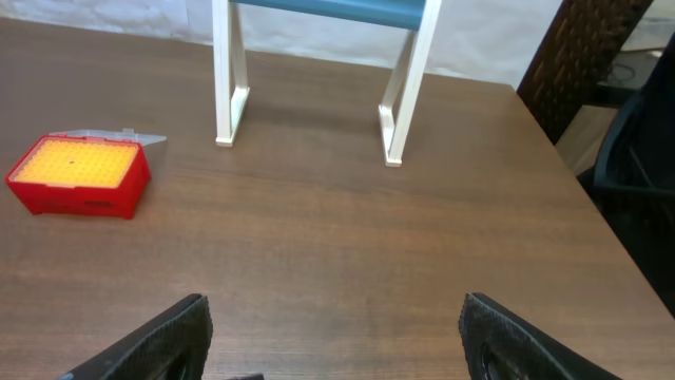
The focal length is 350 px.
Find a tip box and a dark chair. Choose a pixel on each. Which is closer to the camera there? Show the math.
Tip box: at (79, 174), depth ≈ 41.2 cm
Dark chair: at (633, 138), depth ≈ 84.7 cm
Comparison: 41.2 < 84.7
Closer to the camera: tip box
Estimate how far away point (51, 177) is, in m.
0.401
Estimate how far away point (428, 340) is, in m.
0.396
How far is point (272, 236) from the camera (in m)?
0.460
